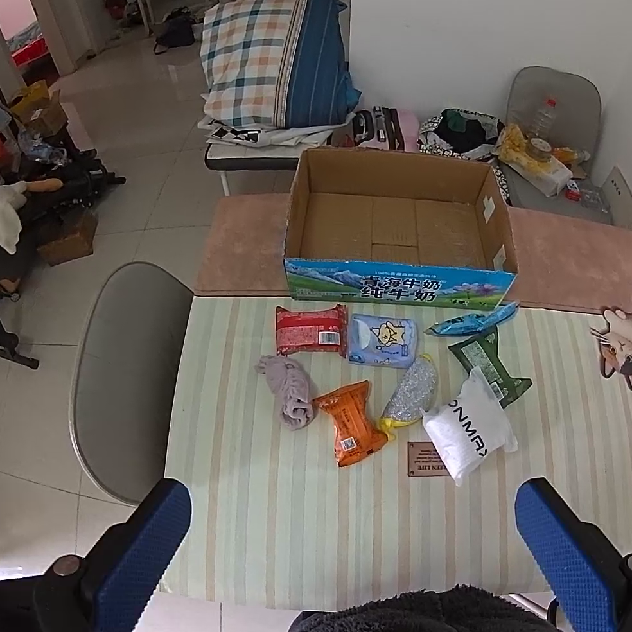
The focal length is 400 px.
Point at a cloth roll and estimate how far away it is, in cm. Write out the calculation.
Location: (289, 392)
Edges: (274, 355), (308, 424)
Apparent size = √((308 − 274)² + (424 − 355)²) = 77 px
True size ≈ 11.0 cm
Depth = focal length × true size / apparent size = 400 × 11.0 / 77 = 57.1 cm
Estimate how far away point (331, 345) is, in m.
0.576
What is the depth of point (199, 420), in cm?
54.9
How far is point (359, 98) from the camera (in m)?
1.214
